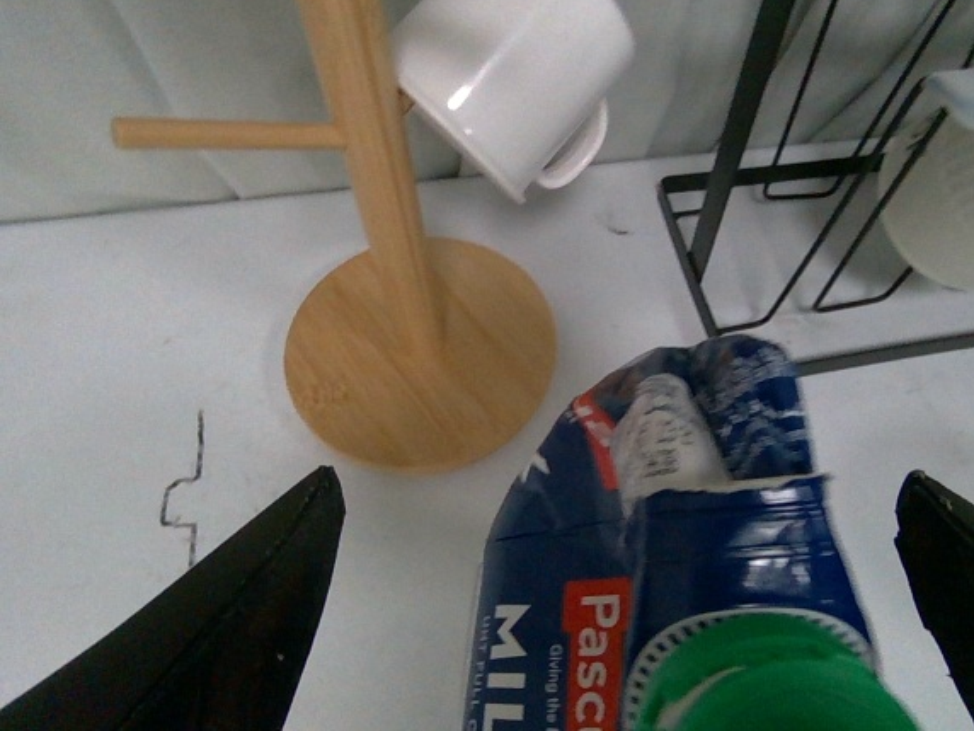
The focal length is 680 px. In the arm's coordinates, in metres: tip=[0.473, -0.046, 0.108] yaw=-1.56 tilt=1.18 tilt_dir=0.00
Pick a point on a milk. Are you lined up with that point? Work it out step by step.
Milk: at (681, 544)
Where the gripper would land, going straight down: (603, 475)
Offset right in the image ≈ 0.006 m
Offset up in the image ≈ -0.018 m
Image right, in the arm's axes = (cos(yaw), sin(yaw)) = (cos(-1.56), sin(-1.56)) = (0.011, -1.000)
Image up, in the arm's axes = (-sin(yaw), cos(yaw)) = (1.000, 0.011)
Move = offset right * image right + offset up * image up = 0.006 * (0.011, -1.000) + (-0.018) * (1.000, 0.011) = (-0.018, -0.006) m
New position = tip + move = (0.473, -0.046) + (-0.018, -0.006) = (0.455, -0.052) m
Length of the move = sqrt((-0.018)^2 + (-0.006)^2) = 0.019 m
Lined up (within 0.02 m)? 0.019 < 0.02, so yes
